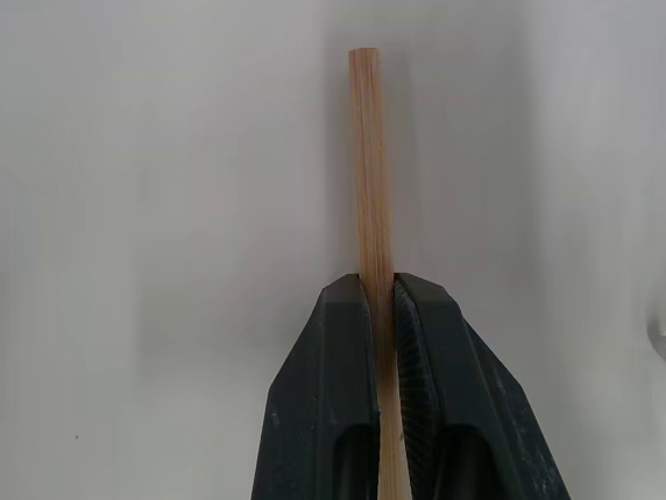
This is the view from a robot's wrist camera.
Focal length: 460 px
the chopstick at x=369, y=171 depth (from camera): 10.1 centimetres
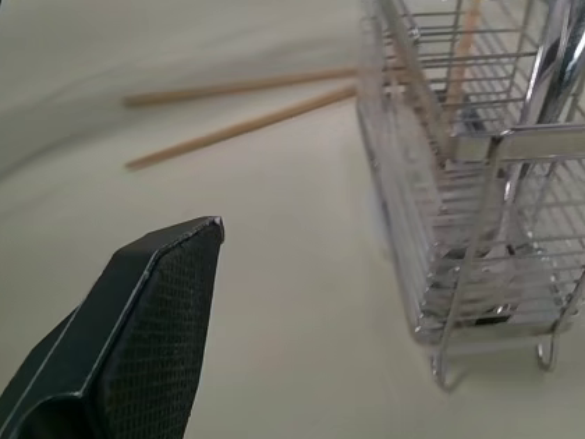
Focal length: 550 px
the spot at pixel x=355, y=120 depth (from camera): 41.7 centimetres
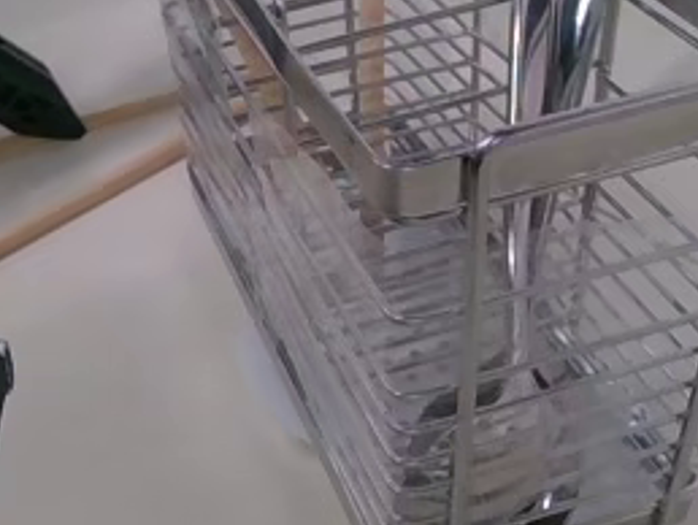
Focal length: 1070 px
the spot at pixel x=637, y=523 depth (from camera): 27.6 centimetres
